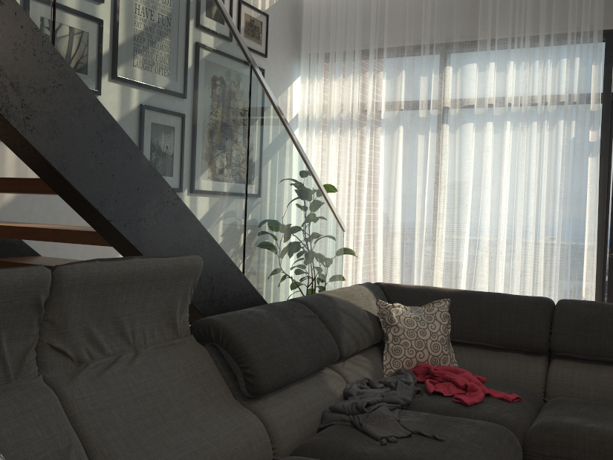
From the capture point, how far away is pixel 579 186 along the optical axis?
4.50 metres

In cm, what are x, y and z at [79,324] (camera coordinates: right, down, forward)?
(-62, 26, 179)

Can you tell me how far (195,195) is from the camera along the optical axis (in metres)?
2.49

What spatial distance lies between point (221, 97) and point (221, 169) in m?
0.28

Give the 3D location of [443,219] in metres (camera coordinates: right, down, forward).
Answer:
(1.03, -0.08, 4.96)

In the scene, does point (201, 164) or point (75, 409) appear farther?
point (201, 164)

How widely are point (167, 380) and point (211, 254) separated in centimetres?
65

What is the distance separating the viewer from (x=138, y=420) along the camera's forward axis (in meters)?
1.79

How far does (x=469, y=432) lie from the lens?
2.23 metres

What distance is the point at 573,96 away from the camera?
15.2 ft

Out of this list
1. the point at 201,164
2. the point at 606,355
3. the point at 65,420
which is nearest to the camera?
the point at 65,420

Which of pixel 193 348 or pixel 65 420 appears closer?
pixel 65 420

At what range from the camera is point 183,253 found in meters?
2.37

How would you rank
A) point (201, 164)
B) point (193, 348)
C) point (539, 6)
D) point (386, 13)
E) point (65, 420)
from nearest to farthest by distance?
point (65, 420) < point (193, 348) < point (201, 164) < point (539, 6) < point (386, 13)

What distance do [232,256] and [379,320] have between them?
0.87m

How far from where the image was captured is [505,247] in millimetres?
4755

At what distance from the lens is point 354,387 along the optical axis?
104 inches

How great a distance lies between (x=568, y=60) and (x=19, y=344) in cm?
411

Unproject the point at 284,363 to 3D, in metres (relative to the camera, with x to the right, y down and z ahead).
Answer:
(-0.08, 0.47, 2.31)

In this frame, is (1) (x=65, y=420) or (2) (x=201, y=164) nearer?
(1) (x=65, y=420)

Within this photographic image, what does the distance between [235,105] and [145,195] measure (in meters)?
0.71

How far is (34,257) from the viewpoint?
317 cm

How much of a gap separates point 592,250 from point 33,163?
3.78 metres
